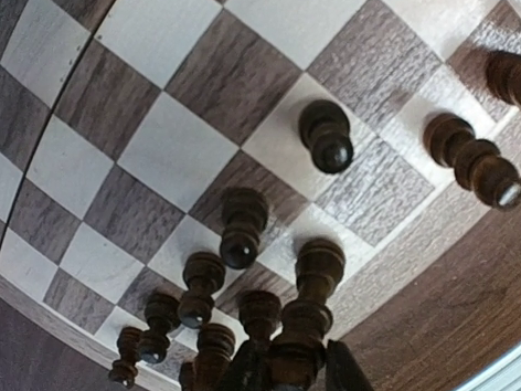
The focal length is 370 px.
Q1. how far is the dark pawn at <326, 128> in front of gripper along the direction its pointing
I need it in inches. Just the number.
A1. 0.9

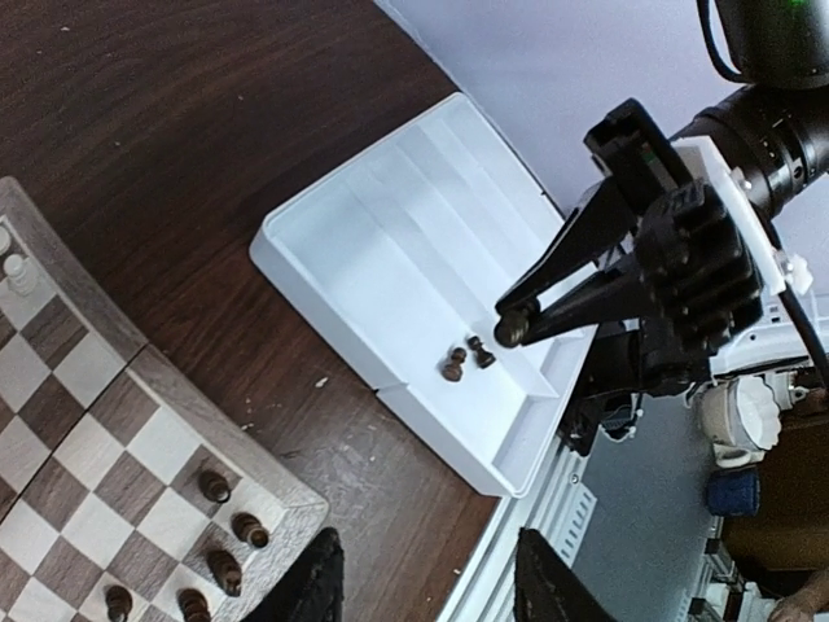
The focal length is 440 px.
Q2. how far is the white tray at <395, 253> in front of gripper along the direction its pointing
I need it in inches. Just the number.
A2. 10.7

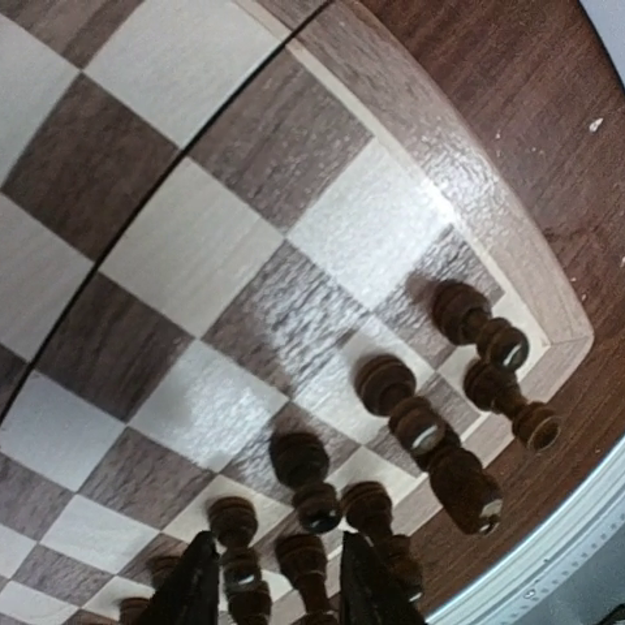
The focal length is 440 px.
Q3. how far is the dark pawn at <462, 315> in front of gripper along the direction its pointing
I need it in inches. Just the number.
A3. 1.2

